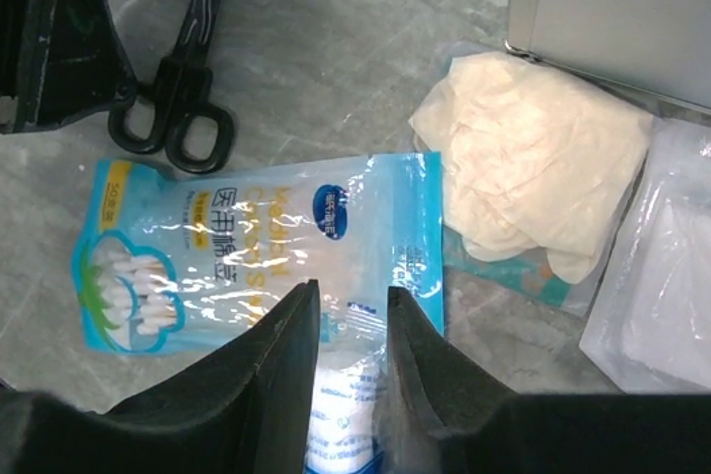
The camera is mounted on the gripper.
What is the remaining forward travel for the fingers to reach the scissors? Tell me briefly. The scissors is 0.138 m ahead.
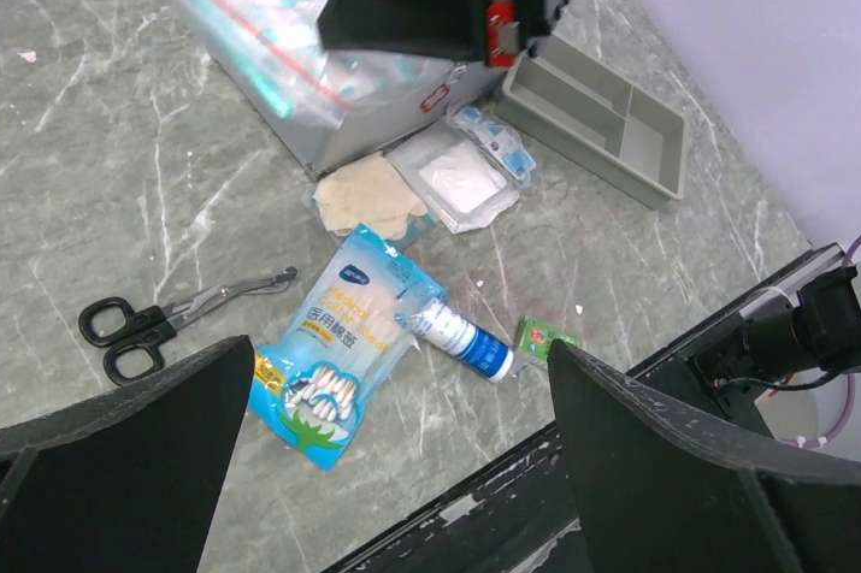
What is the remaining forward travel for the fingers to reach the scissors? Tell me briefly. The scissors is 0.117 m ahead.
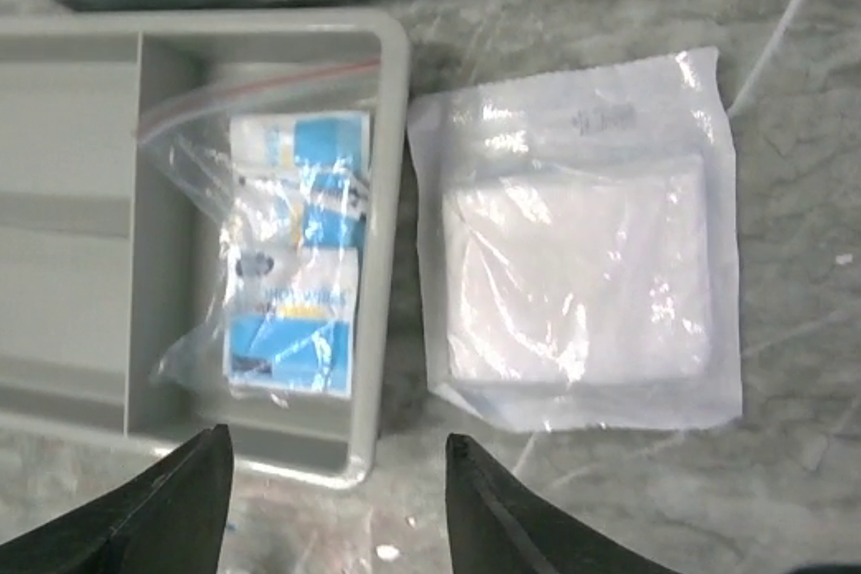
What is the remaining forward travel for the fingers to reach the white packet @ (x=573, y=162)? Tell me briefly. The white packet @ (x=573, y=162) is 0.105 m ahead.
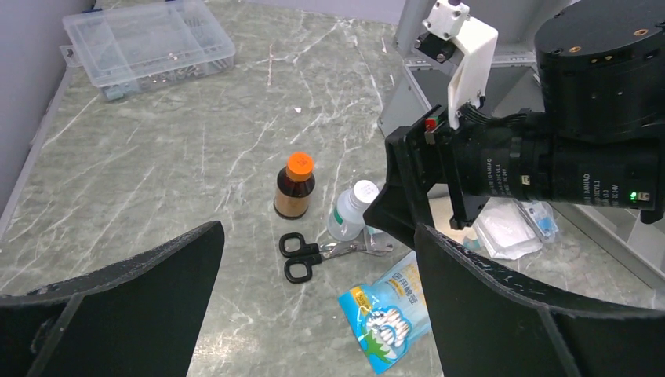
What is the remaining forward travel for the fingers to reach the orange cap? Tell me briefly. The orange cap is 0.175 m ahead.
